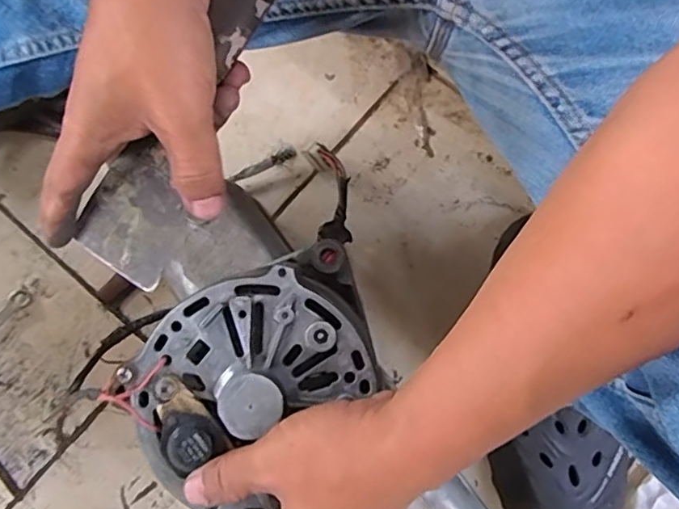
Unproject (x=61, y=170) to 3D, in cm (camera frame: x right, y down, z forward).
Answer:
(-13.7, -4.1, 28.9)

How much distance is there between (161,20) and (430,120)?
41.6 cm

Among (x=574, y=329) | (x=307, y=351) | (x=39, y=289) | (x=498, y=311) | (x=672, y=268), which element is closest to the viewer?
(x=672, y=268)

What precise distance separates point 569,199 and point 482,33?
5.58 inches

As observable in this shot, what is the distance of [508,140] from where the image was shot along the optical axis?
32.9 centimetres

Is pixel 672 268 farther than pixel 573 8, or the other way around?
pixel 573 8

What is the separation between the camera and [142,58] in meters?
0.250

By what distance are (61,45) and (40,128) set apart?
271 mm

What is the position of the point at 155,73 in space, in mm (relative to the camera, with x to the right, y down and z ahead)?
(-80, -79, 254)

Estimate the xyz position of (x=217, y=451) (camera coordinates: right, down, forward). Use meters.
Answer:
(-0.065, 0.105, 0.319)

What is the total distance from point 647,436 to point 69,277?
0.518 m

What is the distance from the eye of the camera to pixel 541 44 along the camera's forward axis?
11.66 inches

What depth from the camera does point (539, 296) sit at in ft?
0.722

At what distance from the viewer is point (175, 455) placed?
312 millimetres

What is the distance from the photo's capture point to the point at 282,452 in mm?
277

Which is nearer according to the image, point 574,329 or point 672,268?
point 672,268

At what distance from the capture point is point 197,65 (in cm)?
26.5

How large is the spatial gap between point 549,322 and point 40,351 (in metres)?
0.512

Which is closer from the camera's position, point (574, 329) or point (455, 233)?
point (574, 329)

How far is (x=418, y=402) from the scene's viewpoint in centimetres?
25.4

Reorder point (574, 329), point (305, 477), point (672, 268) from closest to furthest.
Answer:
point (672, 268), point (574, 329), point (305, 477)

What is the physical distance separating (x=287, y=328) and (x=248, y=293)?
0.097ft

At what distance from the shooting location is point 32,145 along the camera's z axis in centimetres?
62.9
